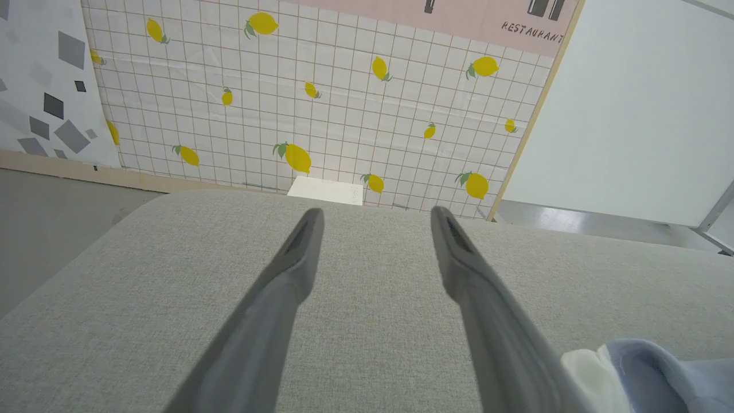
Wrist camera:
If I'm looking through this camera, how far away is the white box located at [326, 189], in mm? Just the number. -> 879
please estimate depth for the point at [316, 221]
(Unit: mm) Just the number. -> 100
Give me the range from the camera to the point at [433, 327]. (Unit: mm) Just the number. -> 237
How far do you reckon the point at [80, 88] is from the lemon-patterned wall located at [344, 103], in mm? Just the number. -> 763
